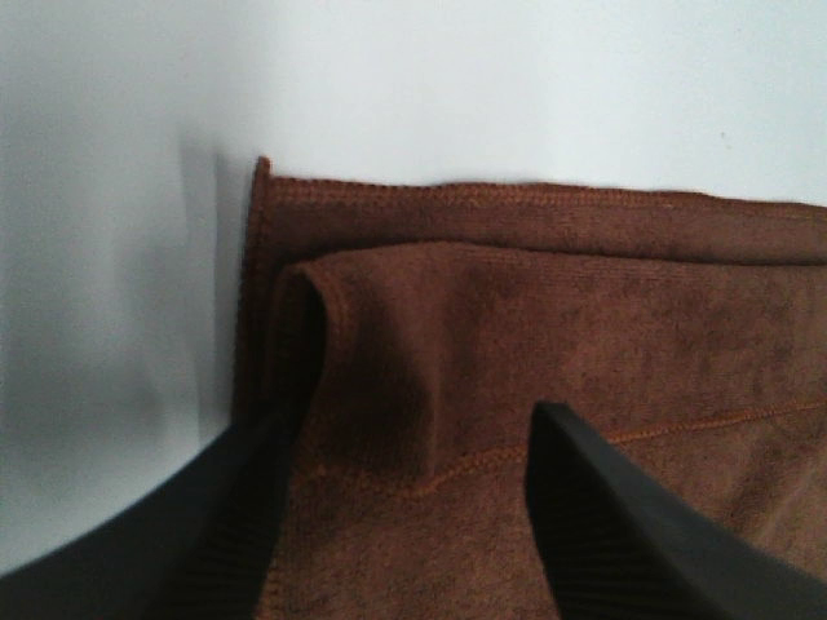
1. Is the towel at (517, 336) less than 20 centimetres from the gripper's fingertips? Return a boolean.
True
